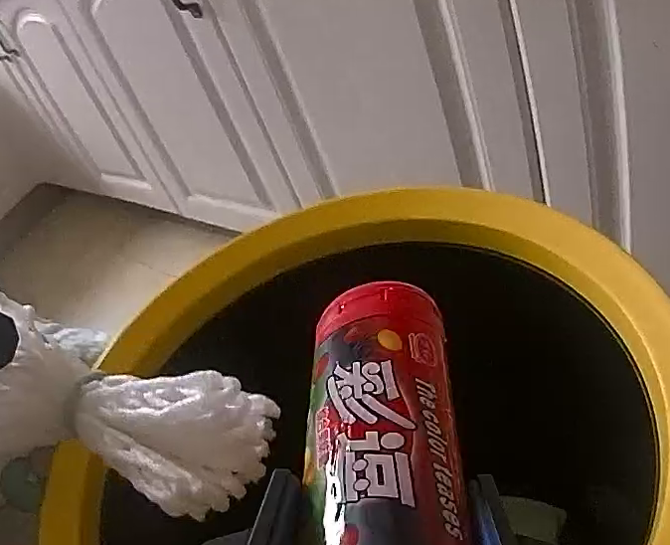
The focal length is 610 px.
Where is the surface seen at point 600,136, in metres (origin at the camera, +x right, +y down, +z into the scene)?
(0.236, -0.127, 0.505)

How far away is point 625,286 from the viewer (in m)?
0.219

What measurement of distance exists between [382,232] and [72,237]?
1.488 m

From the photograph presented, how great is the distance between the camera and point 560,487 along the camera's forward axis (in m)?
0.327

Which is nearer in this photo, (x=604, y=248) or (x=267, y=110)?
(x=604, y=248)

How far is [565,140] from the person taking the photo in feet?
1.753

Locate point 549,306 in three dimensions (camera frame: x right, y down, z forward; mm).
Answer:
(97, 14, 265)

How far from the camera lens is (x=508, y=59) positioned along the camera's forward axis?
0.511 metres

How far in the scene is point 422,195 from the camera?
300 mm

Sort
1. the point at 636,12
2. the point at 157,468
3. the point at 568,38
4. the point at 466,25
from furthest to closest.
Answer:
the point at 466,25
the point at 568,38
the point at 636,12
the point at 157,468

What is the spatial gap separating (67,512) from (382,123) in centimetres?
55.3

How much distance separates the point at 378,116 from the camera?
67.7 cm

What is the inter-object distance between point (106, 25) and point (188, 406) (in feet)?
2.986

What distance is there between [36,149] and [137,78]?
799 mm

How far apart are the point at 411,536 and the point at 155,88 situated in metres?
0.959

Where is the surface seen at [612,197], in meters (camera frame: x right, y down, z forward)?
(0.265, -0.077, 0.543)

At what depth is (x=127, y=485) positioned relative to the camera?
26.8 centimetres

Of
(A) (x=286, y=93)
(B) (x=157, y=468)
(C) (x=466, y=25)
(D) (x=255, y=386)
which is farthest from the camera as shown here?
(A) (x=286, y=93)

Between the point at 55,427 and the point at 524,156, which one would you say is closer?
the point at 55,427

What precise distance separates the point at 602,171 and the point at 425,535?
51.1cm

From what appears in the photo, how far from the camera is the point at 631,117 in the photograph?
46.7 centimetres

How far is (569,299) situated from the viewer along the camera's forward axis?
0.819 feet

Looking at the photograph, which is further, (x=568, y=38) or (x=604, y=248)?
(x=568, y=38)
